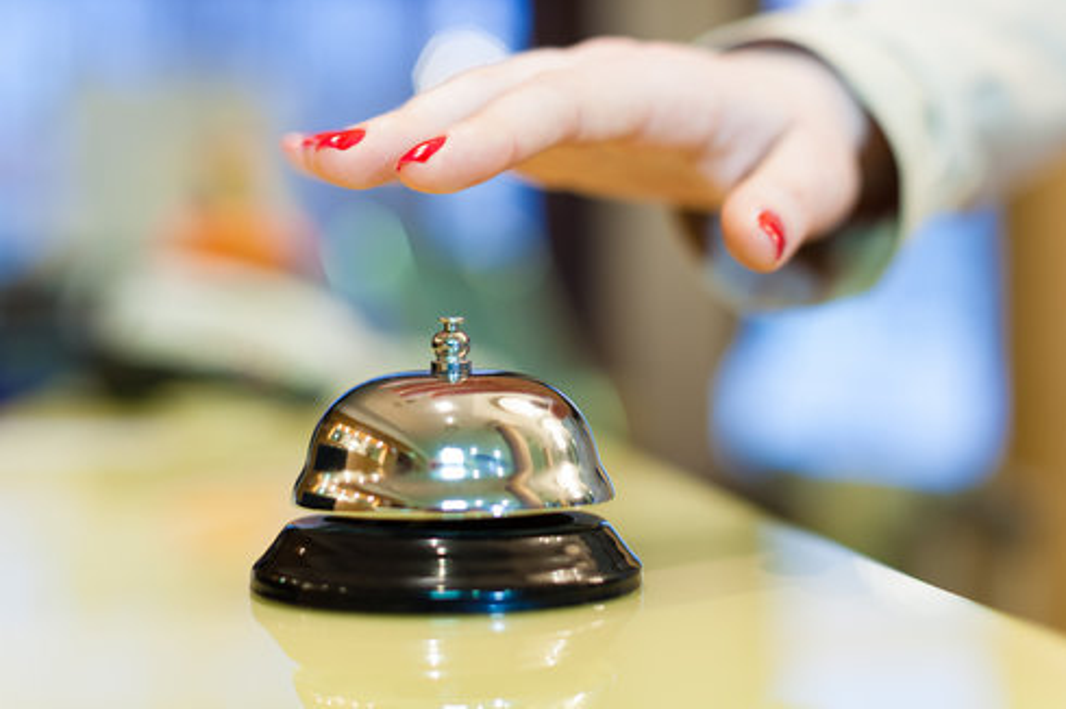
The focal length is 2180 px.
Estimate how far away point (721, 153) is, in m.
0.622
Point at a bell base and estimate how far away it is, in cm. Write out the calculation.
Pixel: (447, 564)
Endpoints: (255, 568), (638, 564)
Span in pixels = √((638 − 255)² + (568 − 564)²) = 383 px
Physical span ≈ 8.4 cm
Distance from the camera = focal length × physical span / span in pixels = 2180 × 8.4 / 383 = 47.8 cm
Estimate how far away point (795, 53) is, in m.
0.673
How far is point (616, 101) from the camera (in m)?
0.575
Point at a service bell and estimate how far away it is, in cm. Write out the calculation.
Pixel: (449, 496)
Endpoints: (279, 536), (610, 483)
Span in pixels = √((610 − 279)² + (536 − 483)²) = 335 px
Physical span ≈ 7.4 cm
Distance from the camera = focal length × physical span / span in pixels = 2180 × 7.4 / 335 = 48.2 cm
